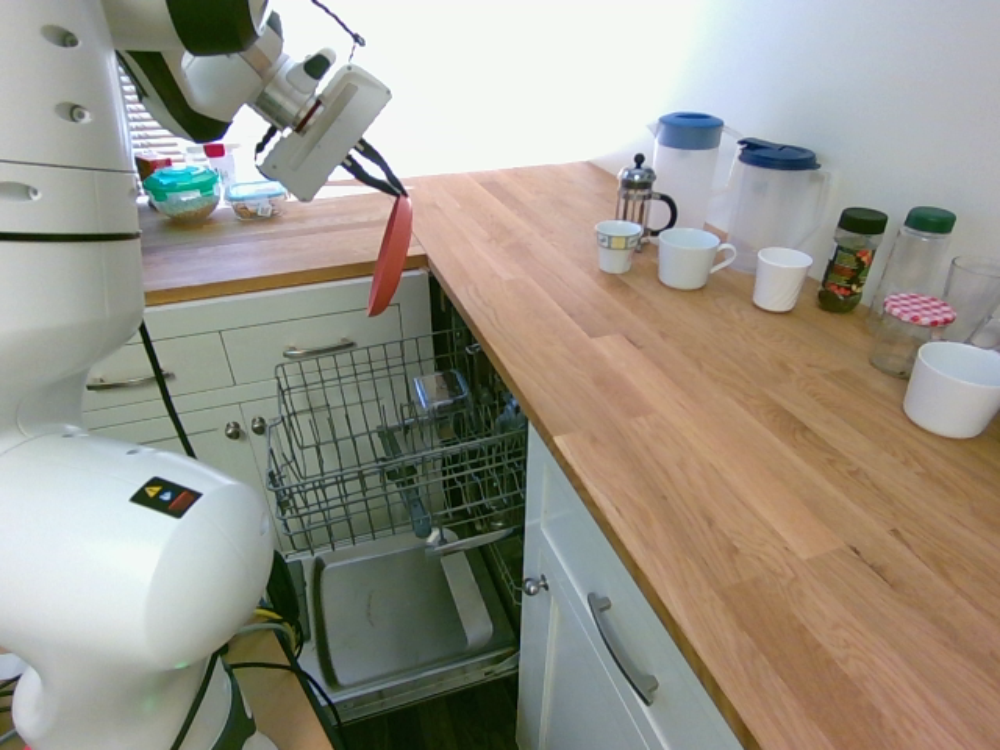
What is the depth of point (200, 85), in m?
0.657
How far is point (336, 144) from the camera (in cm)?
82.9
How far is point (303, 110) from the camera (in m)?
0.792
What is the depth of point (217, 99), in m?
0.673
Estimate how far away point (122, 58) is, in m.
0.554
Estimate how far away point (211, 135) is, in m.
0.691
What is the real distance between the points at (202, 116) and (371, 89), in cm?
22.8
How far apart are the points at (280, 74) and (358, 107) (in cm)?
10.2
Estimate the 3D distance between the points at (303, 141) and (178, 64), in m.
0.262
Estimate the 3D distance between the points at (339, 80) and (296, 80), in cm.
5.6
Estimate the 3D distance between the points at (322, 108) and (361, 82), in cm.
6.3
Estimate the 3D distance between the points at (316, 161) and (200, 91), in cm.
19.3
